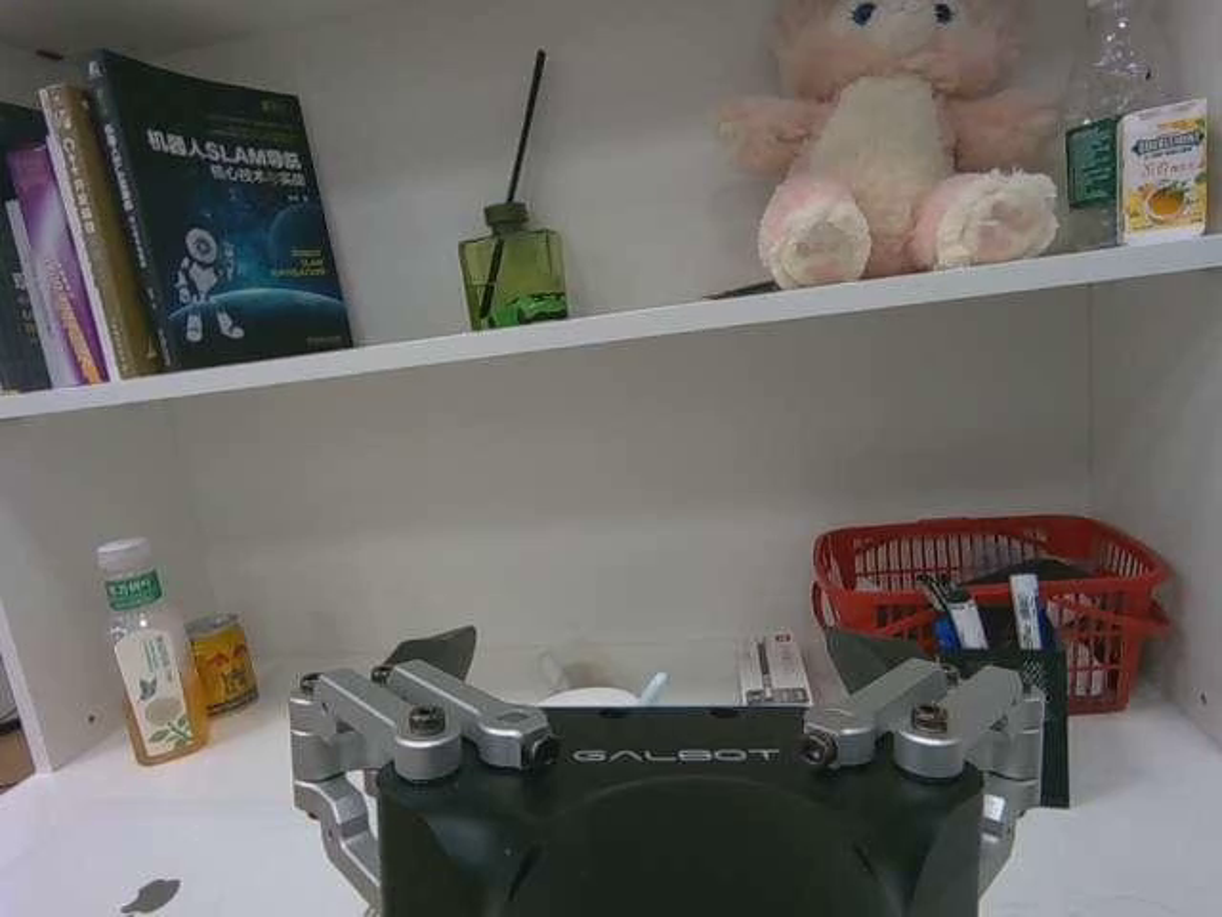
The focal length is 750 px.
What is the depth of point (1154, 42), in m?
0.484
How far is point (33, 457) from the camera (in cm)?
69.2
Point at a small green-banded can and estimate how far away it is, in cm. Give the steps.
Location: (218, 639)
Endpoints: (212, 617), (235, 708)
Size in the image = √((235 - 212)² + (708 - 617)²) = 94 px
True size ≈ 9.7 cm
Distance from the camera = focal length · true size / size in the image = 750 · 9.7 / 94 = 77.4 cm
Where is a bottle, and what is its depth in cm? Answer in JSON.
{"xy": [163, 688], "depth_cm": 66.8}
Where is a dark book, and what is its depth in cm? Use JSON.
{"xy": [210, 157], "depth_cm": 66.6}
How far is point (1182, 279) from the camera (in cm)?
50.7
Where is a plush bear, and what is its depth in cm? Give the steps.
Location: (902, 144)
Endpoints: (735, 151), (1055, 110)
Size in the image = √((1055 - 735)² + (151 - 110)²) = 323 px
True size ≈ 23.0 cm
Distance from the camera = focal length · true size / size in the image = 750 · 23.0 / 323 = 53.4 cm
